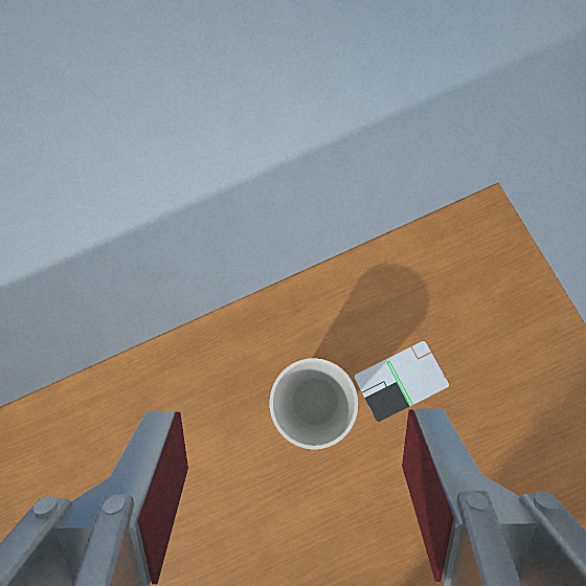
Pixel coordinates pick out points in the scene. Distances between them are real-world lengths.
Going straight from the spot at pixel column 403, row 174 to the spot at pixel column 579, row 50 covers 0.64 m.
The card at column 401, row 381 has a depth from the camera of 0.48 m.
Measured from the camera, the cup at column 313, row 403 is 0.48 m away.
